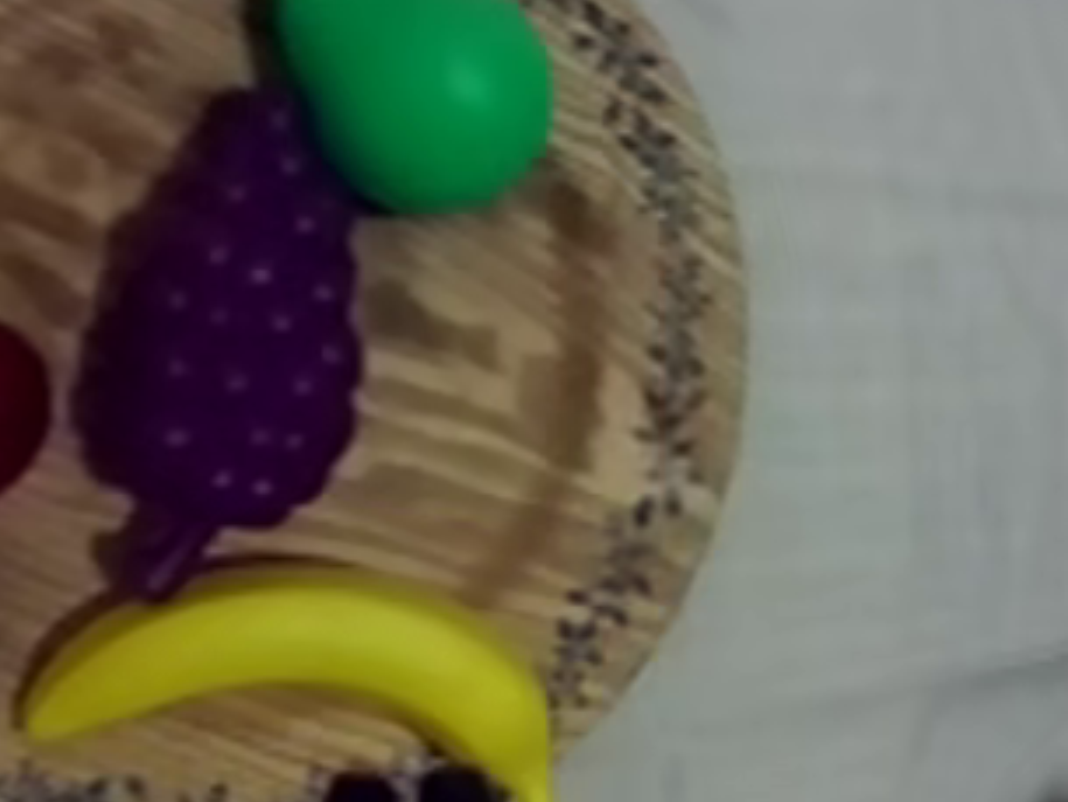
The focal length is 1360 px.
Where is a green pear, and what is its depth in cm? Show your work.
Position in the image: (411, 78)
Edges: (307, 100), (530, 18)
Apparent size = √((530 − 307)² + (100 − 18)²) = 238 px
Real size ≈ 6.4 cm
Distance from the camera = focal length × real size / apparent size = 1360 × 6.4 / 238 = 36.6 cm
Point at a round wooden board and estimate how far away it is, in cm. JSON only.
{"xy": [551, 401], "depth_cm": 41.3}
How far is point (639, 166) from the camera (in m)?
0.409
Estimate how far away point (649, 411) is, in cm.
41.6
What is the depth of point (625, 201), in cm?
41.0
